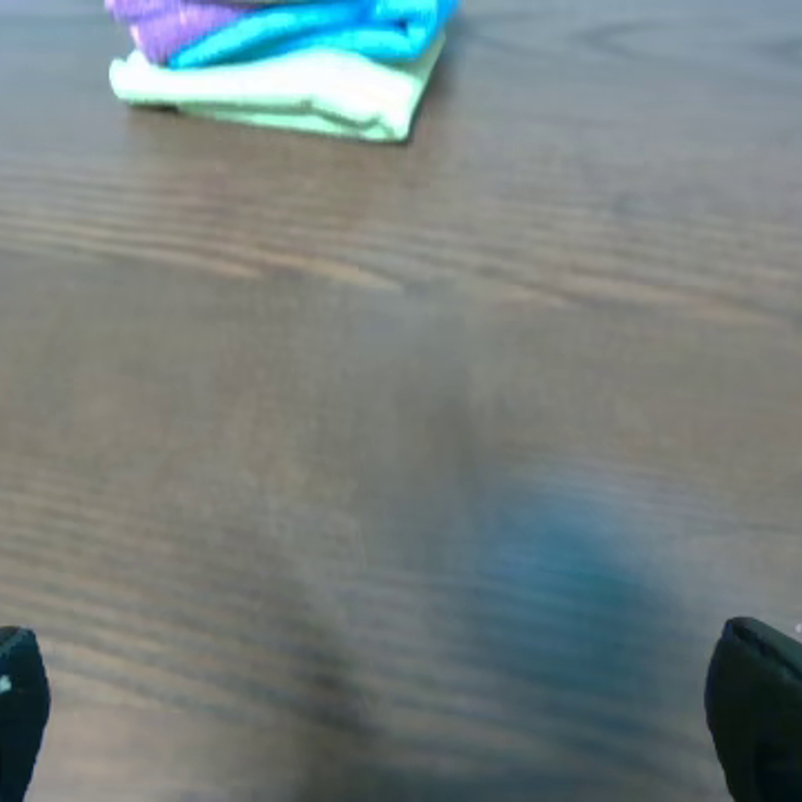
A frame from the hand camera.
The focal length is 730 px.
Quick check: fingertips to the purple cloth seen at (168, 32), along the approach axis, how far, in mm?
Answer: Something like 342 mm.
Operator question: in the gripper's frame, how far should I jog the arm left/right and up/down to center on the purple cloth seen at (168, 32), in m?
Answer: It's 0.10 m to the left and 0.08 m up.
